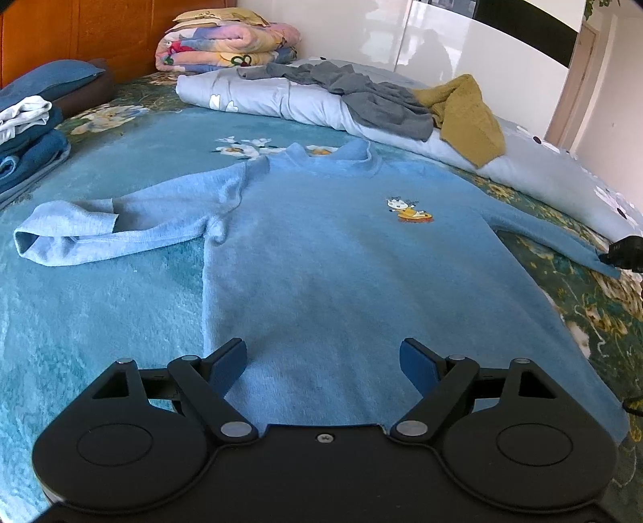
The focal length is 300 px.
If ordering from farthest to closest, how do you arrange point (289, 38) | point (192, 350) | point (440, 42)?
point (440, 42) > point (289, 38) > point (192, 350)

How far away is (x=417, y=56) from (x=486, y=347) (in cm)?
177.9

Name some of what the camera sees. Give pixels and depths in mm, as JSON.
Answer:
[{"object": "light blue sweater", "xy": [322, 262], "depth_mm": 238}, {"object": "grey garment", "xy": [374, 101], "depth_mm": 460}, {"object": "rolled patterned quilt", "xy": [225, 44], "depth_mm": 796}]

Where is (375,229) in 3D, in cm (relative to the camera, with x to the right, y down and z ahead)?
(4.6, -3.7, 28.4)

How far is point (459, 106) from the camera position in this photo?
0.468 m

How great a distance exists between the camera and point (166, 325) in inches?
6.88

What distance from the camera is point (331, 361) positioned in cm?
17.2

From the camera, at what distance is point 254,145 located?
0.427 metres

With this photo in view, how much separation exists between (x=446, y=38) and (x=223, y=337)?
73.96 inches

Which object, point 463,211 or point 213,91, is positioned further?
point 213,91

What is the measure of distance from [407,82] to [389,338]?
1.224 m

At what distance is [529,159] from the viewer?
1.759 ft

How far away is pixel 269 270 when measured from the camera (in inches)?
8.62

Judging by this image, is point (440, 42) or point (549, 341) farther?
point (440, 42)

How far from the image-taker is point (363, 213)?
0.303 m

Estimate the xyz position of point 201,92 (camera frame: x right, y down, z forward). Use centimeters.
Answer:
(-26.1, -36.6, 50.5)

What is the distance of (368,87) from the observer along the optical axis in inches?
18.15

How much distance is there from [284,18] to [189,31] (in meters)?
0.901
